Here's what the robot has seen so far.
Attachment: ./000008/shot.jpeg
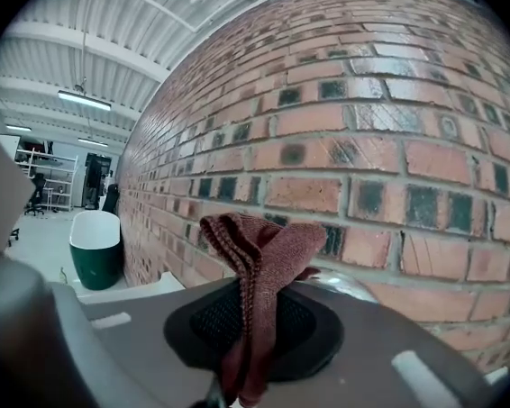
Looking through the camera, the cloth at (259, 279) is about 3.4 inches away.
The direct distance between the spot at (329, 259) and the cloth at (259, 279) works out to 4.8 inches.
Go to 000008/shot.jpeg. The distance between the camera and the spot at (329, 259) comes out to 6.2 inches.
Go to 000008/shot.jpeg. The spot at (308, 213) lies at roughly 7.2 inches from the camera.
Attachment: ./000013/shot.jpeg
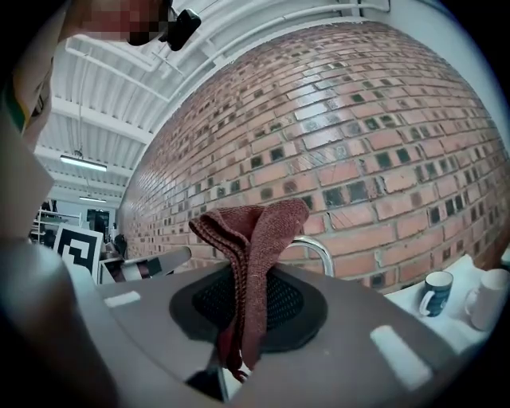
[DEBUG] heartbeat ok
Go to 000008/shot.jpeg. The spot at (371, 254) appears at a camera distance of 5.1 inches.
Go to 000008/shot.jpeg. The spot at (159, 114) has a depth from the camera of 31.5 inches.
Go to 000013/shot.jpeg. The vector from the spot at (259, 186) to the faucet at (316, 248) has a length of 10.1 inches.
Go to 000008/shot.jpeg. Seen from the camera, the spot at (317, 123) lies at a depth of 7.3 inches.
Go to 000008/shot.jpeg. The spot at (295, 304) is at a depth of 2.6 inches.
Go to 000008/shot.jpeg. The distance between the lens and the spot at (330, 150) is 6.8 inches.
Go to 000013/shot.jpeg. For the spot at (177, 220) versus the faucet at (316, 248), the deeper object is the spot at (177, 220).
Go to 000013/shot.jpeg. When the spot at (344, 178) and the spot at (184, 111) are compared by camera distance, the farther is the spot at (184, 111).
